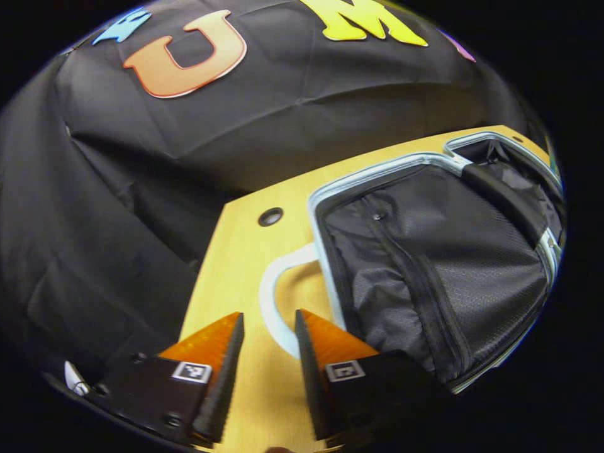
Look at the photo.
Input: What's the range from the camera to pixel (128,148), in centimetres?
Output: approximately 29.9 centimetres
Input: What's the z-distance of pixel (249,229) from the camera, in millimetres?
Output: approximately 337 millimetres
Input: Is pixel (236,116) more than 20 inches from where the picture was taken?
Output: no
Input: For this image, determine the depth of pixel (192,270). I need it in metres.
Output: approximately 0.458 metres
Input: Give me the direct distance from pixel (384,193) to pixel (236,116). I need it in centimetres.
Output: approximately 31.6 centimetres
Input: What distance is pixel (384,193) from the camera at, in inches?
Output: approximately 9.3 inches
